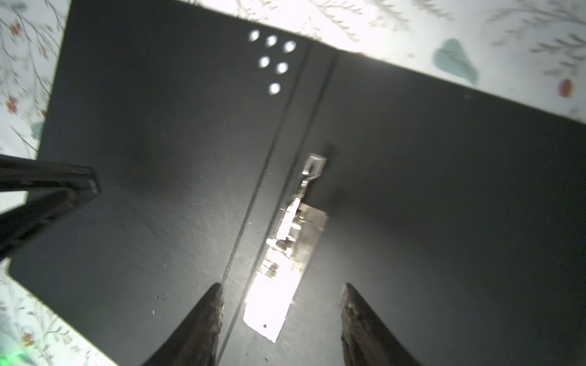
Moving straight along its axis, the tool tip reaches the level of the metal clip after 5.2 cm.
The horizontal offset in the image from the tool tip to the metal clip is 0.8 cm to the right.
